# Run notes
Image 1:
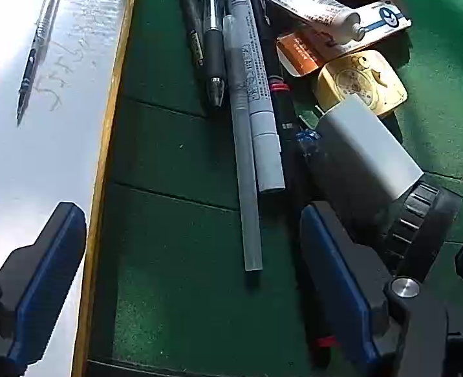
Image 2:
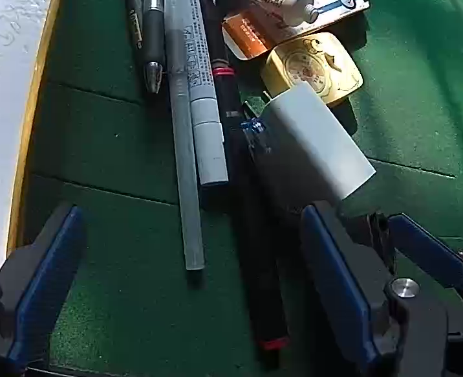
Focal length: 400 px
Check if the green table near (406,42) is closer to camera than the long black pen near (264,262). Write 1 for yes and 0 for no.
0

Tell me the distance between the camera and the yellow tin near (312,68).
Roughly 226 mm.

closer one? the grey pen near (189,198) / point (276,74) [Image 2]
The grey pen near (189,198) sits closer.

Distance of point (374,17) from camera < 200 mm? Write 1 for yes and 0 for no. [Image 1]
0

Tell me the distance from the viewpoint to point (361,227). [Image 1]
I'd estimate 199 mm.

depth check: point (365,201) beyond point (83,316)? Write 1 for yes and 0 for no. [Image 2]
1

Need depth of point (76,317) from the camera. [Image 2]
Maybe 158 mm.

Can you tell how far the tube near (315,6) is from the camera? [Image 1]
Estimated at 233 mm.

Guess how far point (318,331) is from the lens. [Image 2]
I'd estimate 201 mm.

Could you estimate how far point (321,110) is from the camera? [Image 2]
I'd estimate 180 mm.

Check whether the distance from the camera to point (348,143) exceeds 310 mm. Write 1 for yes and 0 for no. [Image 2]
0

